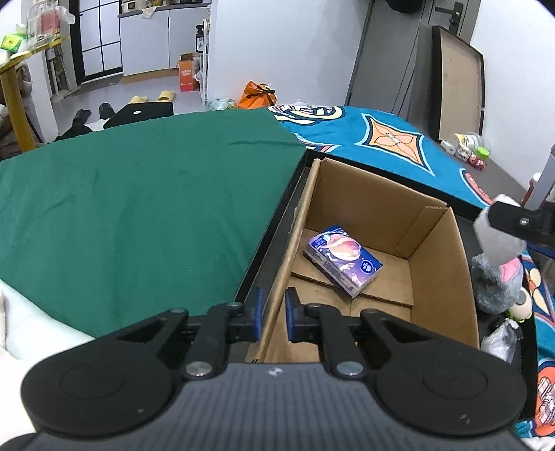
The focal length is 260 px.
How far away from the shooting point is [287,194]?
340mm

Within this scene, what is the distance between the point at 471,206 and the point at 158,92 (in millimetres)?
2200

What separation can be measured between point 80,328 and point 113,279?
0.232ft

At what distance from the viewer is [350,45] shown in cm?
129.2

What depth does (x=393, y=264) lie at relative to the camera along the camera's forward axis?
28.1 cm

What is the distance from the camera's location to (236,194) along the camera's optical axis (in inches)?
14.15

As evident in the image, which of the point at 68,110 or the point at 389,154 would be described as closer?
the point at 389,154

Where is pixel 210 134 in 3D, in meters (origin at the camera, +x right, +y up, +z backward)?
(-0.125, 0.189, -0.467)

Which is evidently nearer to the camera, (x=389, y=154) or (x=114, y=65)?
(x=389, y=154)

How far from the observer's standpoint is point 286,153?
0.442 metres

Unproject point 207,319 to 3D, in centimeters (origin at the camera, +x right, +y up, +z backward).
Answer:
(-2.5, -3.2, -8.8)

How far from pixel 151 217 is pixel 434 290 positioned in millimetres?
345

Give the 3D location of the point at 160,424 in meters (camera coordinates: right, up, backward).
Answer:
(-0.023, -0.039, -0.038)

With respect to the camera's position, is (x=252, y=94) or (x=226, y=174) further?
(x=252, y=94)

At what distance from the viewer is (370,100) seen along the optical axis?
139.2 centimetres

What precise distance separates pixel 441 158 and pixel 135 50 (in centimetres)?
263.3

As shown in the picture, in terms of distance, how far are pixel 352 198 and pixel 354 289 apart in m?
0.093

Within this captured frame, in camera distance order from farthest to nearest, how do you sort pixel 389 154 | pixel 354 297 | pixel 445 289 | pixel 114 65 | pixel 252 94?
pixel 114 65 > pixel 252 94 > pixel 389 154 > pixel 354 297 > pixel 445 289

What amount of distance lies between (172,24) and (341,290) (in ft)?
8.601

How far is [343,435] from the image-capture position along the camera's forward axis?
37 mm

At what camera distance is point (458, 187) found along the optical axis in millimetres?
442

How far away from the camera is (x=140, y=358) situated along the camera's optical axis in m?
0.058

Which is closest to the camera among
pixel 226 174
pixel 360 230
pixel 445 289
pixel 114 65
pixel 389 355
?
pixel 389 355
